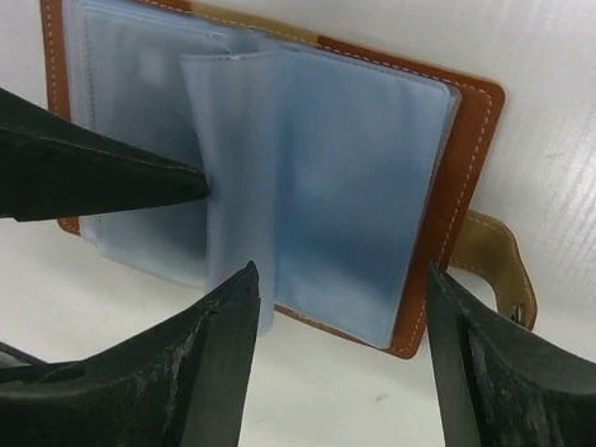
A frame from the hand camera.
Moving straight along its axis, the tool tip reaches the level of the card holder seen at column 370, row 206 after 22 millimetres.
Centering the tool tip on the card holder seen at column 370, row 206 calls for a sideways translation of 9 millimetres right.
